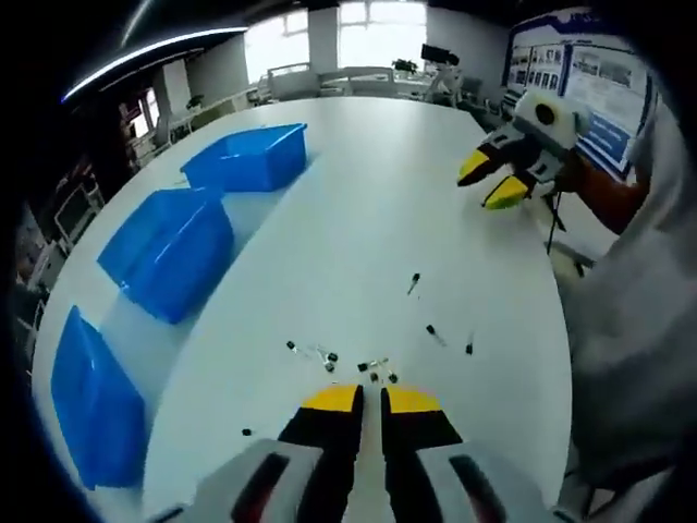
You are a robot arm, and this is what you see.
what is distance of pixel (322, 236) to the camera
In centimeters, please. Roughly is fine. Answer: around 20 cm
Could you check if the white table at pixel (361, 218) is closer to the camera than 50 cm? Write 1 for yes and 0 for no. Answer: 1
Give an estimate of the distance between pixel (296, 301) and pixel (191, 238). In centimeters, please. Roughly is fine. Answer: around 10 cm
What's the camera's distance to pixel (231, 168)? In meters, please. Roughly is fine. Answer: around 0.22 m
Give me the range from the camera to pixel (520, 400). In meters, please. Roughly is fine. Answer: around 0.11 m
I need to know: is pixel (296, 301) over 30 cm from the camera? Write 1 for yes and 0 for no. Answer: 0
